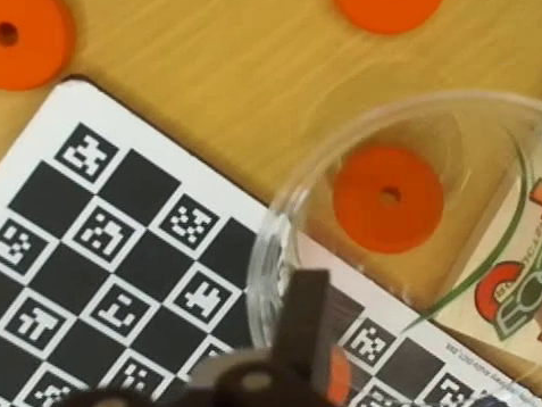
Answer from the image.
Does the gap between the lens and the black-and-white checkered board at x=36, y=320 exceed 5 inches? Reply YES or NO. YES.
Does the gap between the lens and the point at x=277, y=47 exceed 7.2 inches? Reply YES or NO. YES.
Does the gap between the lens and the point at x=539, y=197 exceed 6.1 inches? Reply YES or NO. YES.
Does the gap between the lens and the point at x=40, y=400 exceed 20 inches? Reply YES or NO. NO.
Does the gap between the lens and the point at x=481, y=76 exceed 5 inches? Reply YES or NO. YES.
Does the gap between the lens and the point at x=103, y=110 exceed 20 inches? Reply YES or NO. NO.
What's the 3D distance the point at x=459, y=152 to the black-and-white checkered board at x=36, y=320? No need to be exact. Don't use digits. Six inches.
